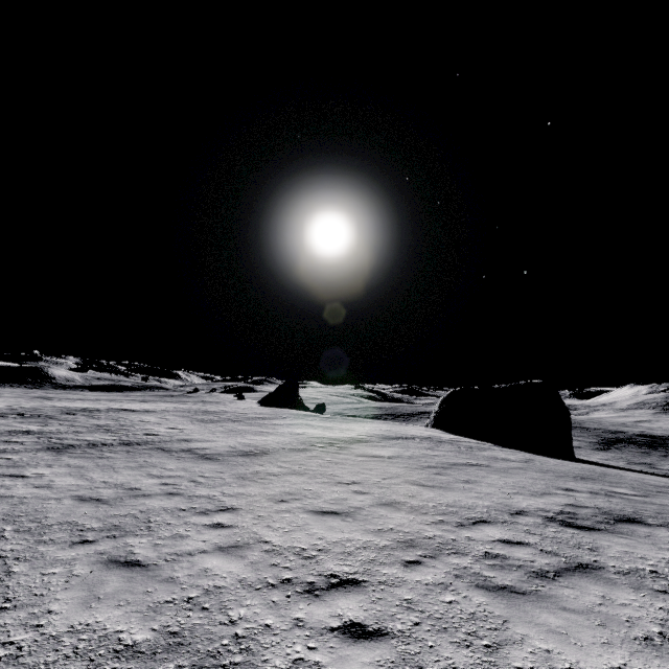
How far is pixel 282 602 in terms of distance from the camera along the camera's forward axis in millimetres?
4406

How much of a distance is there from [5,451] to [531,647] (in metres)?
19.4

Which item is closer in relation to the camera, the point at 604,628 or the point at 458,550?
the point at 604,628

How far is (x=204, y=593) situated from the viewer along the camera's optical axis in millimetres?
4578

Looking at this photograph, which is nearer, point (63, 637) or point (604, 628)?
point (63, 637)

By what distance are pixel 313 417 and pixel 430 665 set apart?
32.2 m

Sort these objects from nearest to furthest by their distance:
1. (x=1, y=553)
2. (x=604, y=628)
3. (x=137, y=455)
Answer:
(x=604, y=628) → (x=1, y=553) → (x=137, y=455)

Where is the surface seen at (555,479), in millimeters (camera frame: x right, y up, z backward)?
(8060, -5278, -12195)

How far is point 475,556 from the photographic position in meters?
5.88

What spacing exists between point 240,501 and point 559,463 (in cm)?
1479

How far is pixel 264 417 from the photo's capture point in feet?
109

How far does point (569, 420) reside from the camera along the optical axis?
29766mm

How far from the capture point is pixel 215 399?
6284cm

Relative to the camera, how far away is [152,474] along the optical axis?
443 inches

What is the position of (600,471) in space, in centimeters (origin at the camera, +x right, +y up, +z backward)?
(1121, -579, -1409)

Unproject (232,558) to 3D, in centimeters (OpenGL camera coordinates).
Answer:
(-170, -374, -557)

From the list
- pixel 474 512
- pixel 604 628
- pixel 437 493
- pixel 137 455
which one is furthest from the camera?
pixel 137 455

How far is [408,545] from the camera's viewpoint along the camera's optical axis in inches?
247

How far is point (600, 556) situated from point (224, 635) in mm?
6442

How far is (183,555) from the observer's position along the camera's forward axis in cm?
564

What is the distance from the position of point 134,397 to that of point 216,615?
219 ft

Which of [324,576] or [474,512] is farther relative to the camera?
[474,512]

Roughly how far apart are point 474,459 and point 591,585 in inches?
429
